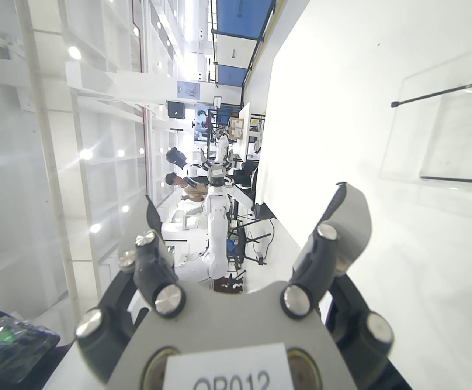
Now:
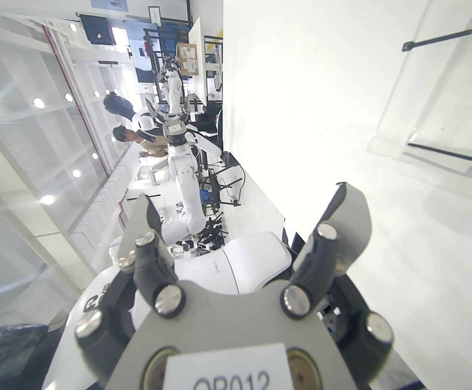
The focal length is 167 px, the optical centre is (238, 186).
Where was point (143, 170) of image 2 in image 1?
[178, 214]
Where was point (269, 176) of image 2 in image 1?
[297, 219]
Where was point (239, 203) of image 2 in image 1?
[264, 262]
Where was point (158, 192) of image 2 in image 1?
[186, 237]
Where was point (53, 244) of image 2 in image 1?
[82, 272]
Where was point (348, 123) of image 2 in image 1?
[367, 165]
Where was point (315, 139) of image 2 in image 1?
[339, 181]
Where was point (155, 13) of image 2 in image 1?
[217, 100]
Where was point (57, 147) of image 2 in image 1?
[120, 185]
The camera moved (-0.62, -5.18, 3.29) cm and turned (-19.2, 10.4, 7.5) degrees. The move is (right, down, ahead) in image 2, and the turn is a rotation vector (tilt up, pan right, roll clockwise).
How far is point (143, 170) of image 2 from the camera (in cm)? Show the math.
In image 1: (178, 214)
Lens distortion: small
Corrected for the turn = (178, 214) rotated by (19.2, -10.4, -7.5) degrees = (142, 168)
Shift in y = 168 - 170 = -2 px, too small to triangulate
Depth by eye ≈ 560.3 cm
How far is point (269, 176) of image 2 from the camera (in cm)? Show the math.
In image 1: (297, 219)
Lens distortion: small
Corrected for the turn = (297, 219) rotated by (19.2, -10.4, -7.5) degrees = (264, 157)
Shift in y = 157 - 176 = -19 px
Pixels from centre = 157 - 186 = -29 px
Depth = (focal length * move down - pixels from centre * move ahead) / shift = (167 * (-5.18) - (-29) * 3.29) / (-19) = (-865.06 - (-95.41)) / (-19) = -769.65 / (-19) = 40.5 cm
